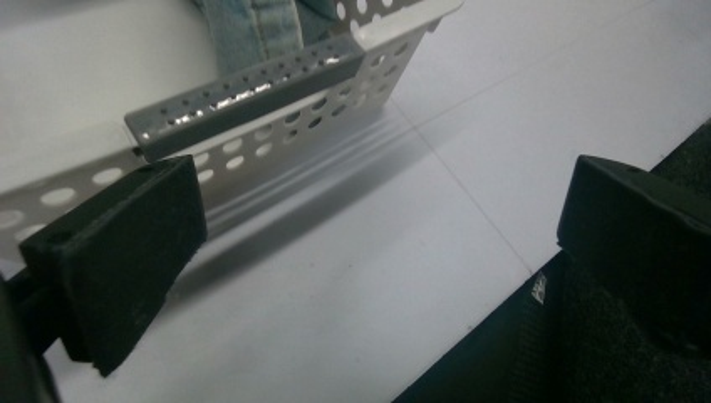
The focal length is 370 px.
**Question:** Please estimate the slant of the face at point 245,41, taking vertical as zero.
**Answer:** about 41°

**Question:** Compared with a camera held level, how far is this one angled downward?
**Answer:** about 64°

